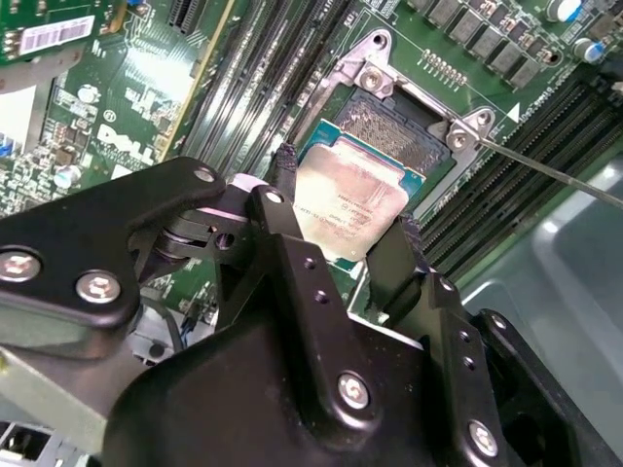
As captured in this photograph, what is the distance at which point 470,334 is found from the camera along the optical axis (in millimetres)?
96

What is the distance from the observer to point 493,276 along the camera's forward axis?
0.677ft

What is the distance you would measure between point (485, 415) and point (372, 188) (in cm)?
8.6

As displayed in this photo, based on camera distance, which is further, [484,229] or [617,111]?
[484,229]

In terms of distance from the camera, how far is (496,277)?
8.02 inches

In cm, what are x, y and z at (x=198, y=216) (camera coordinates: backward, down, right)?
(-9.8, -0.4, -2.8)

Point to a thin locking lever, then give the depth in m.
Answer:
(553, 172), 0.126 m

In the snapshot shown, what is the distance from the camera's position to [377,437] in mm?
64

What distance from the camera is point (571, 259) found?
0.17 meters

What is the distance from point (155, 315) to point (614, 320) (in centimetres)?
25.2

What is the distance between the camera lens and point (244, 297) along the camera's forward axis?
93 millimetres

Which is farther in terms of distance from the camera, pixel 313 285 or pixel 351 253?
pixel 351 253

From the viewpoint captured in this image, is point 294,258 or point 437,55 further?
point 437,55

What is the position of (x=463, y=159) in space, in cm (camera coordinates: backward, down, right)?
(-17.4, -3.3, 6.9)

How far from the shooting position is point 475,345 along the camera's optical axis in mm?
92

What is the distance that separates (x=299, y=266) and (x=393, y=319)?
0.06 m

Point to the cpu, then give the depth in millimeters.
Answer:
[352,200], 144 millimeters

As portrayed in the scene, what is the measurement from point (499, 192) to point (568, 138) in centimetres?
3.5

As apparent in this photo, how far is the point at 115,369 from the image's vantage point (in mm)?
61
